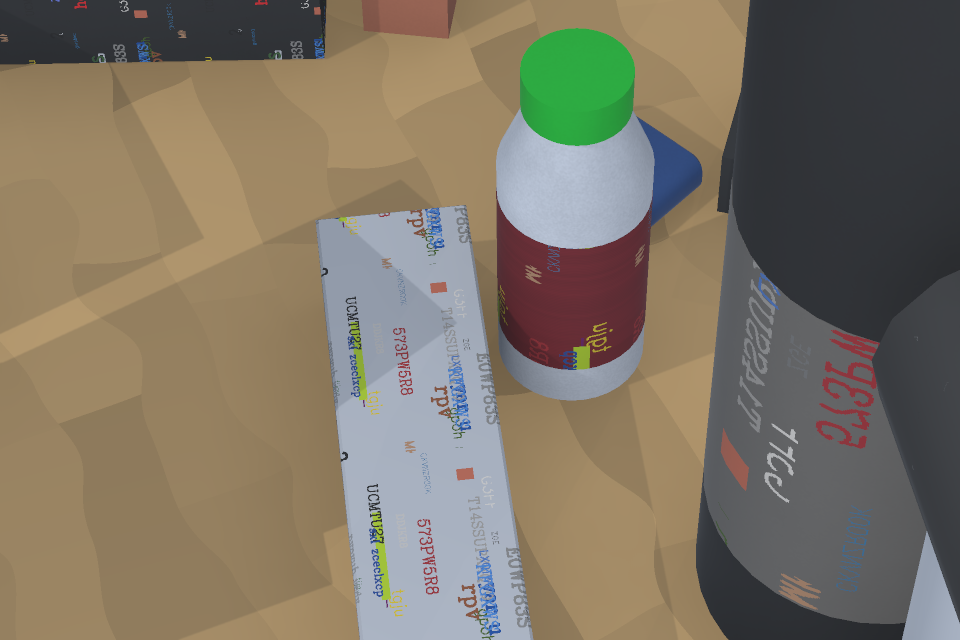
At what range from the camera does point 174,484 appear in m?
0.725

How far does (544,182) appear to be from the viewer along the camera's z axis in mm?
673

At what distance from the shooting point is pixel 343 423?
2.267ft

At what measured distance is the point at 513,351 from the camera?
73.7 centimetres

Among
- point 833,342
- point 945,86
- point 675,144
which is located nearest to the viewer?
point 945,86

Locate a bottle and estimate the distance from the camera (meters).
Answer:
(573, 219), 0.677 meters

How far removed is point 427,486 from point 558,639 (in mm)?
57

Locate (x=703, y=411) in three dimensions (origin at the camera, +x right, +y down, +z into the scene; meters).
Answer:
(0.065, 0.027, 0.738)

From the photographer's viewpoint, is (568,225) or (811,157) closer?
(811,157)

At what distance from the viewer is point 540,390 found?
0.741 metres

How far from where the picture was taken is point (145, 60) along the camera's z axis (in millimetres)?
825

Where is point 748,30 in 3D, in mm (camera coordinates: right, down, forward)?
(57, -62, 543)

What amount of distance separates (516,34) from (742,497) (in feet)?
0.802

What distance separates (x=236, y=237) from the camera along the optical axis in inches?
30.75

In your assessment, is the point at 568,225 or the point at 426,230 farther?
the point at 426,230

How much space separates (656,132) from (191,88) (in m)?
0.152

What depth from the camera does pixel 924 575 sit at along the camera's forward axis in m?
0.548
